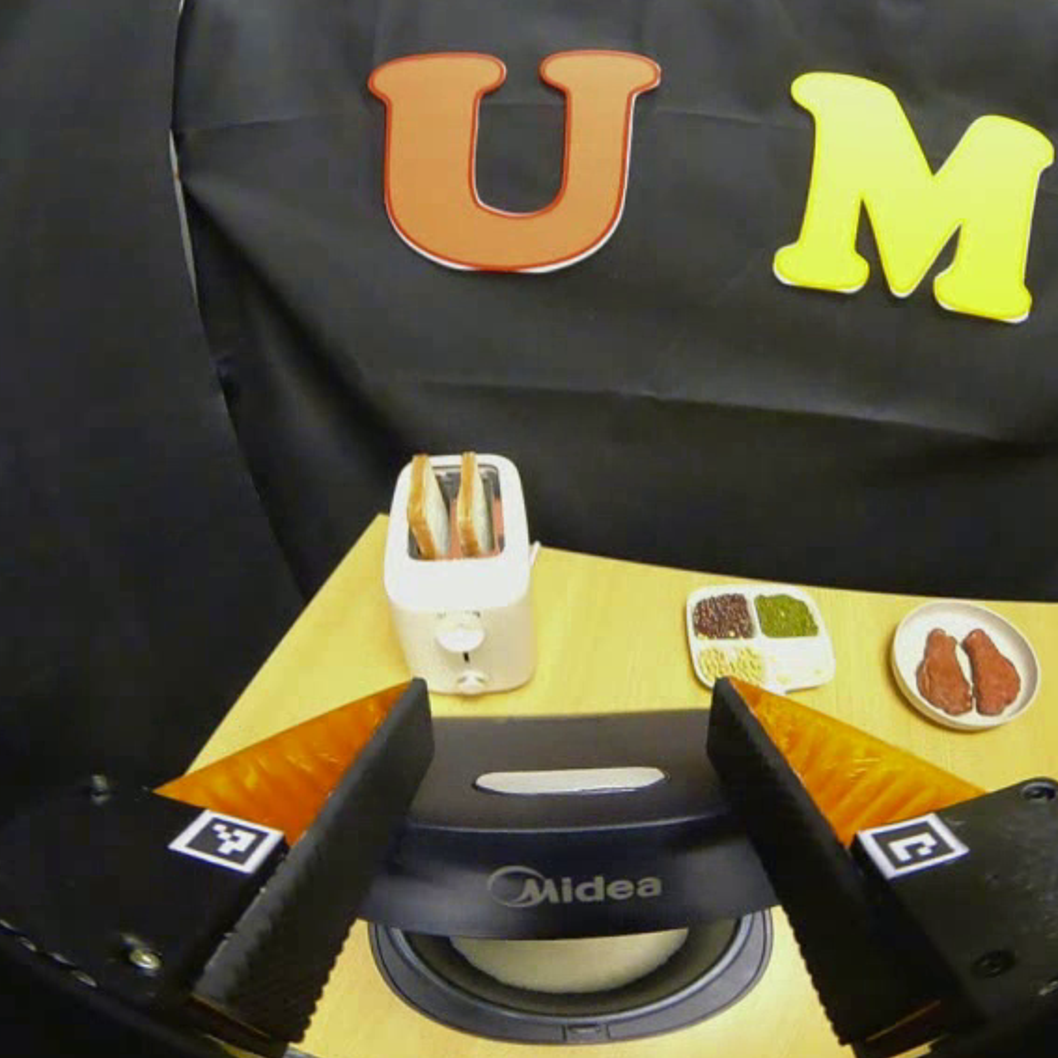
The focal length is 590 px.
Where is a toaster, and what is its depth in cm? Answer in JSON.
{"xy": [463, 571], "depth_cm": 41.8}
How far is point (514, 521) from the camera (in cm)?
48.3
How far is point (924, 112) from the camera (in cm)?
46.0
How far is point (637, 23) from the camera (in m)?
0.470
